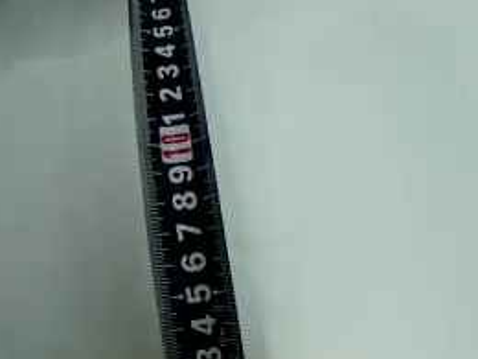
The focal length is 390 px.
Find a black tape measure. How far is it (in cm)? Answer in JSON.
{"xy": [186, 229], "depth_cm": 11.5}
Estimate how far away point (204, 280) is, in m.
0.11
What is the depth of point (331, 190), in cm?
13.6
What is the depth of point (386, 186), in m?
0.14
